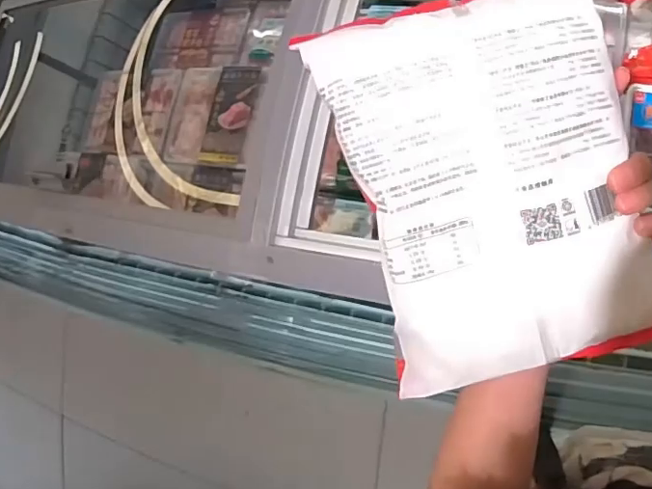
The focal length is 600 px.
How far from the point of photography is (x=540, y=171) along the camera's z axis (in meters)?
0.276

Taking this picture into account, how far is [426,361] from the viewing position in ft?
1.058

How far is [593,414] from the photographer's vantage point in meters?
0.525

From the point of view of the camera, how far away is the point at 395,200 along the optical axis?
0.287m

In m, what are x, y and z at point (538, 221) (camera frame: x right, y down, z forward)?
(0.105, -0.012, 0.282)

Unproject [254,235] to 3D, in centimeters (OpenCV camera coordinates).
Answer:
(-7.3, -0.9, 60.1)

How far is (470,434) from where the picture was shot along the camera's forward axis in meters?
0.361

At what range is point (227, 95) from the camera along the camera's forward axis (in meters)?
0.963

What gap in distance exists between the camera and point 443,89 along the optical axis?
273 mm

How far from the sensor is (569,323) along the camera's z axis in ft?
0.962

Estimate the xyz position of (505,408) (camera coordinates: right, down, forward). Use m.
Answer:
(0.111, 0.106, 0.356)

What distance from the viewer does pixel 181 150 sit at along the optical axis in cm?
97.5
